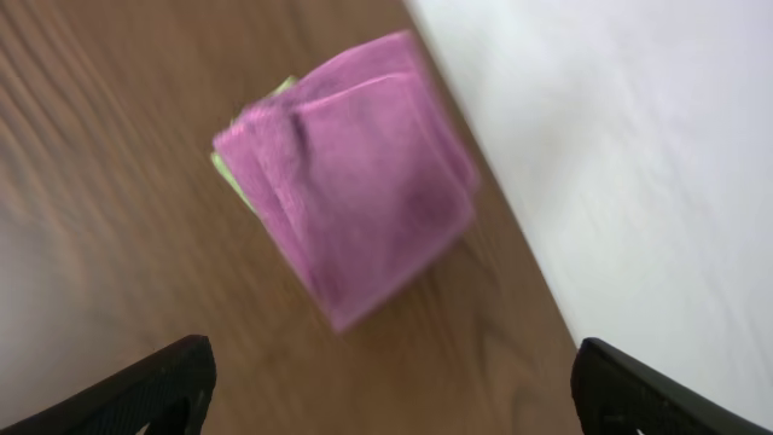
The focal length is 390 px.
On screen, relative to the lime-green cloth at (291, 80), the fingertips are lower.
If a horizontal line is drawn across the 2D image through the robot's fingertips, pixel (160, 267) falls above it.
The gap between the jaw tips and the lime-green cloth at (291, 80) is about 30 centimeters.
